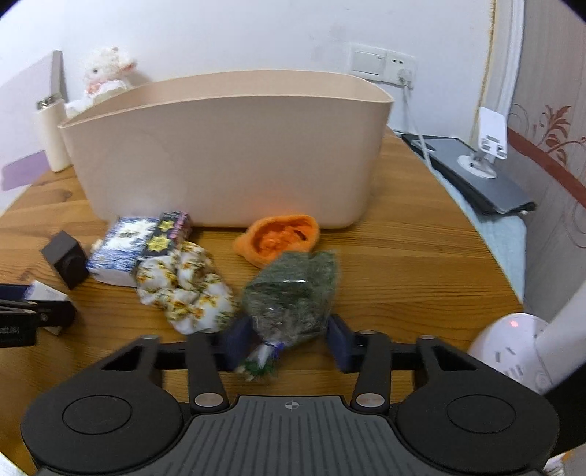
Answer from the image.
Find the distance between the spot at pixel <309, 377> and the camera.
14.7 cm
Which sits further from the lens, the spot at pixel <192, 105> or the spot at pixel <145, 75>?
the spot at pixel <145, 75>
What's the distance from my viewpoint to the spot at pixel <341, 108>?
15.5 cm
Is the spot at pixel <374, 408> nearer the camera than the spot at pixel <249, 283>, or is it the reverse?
the spot at pixel <374, 408>
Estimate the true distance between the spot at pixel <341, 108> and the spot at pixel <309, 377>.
16.6 cm
